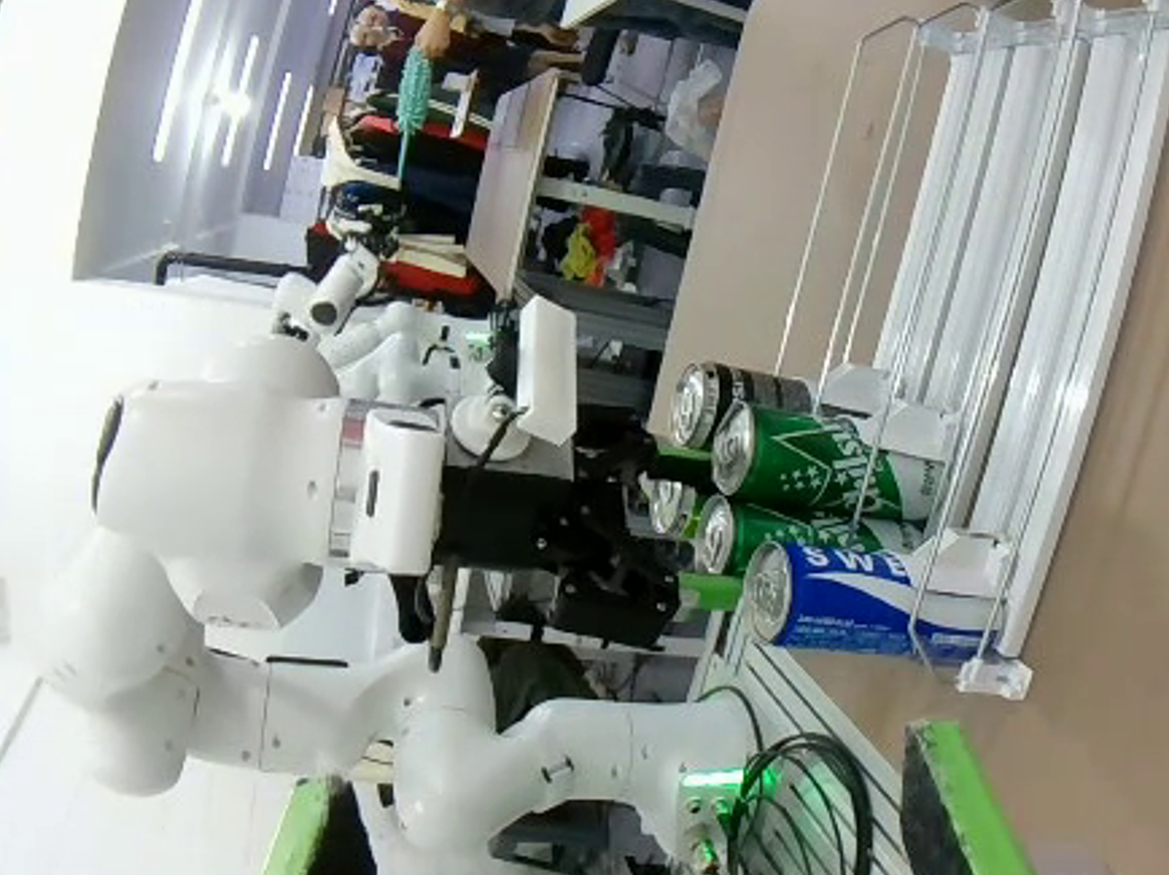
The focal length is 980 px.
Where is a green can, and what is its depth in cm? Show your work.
Position in the image: (787, 461)
Edge pixels: (820, 512), (833, 419)
Apparent span = √((833 − 820)² + (512 − 419)²) = 94 px
True span ≈ 5.3 cm
Depth = focal length × true span ÷ apparent span = 980 × 5.3 ÷ 94 = 55.3 cm
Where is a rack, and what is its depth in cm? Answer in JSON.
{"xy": [989, 232], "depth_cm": 56.4}
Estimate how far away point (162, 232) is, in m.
4.38
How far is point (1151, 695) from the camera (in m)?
0.42
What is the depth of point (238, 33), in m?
4.54
